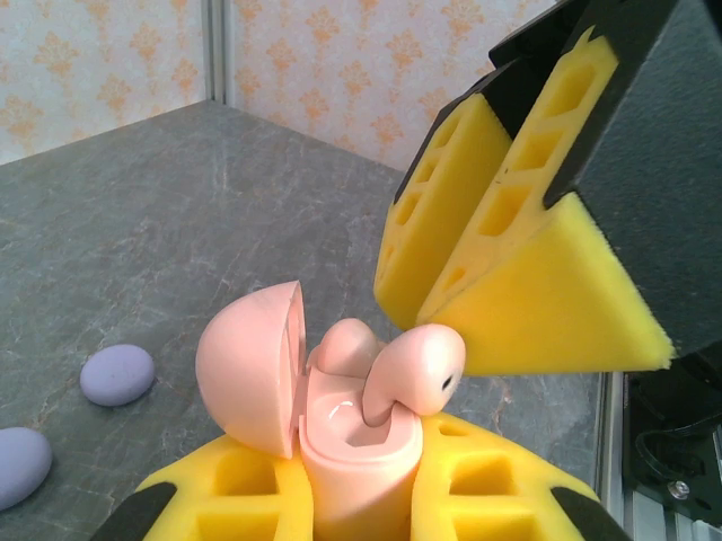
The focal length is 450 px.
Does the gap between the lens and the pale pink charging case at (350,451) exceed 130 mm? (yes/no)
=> No.
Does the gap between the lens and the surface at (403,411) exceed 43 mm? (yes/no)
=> Yes.
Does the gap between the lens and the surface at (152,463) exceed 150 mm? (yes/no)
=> Yes.
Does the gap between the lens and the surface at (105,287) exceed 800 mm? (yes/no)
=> No.
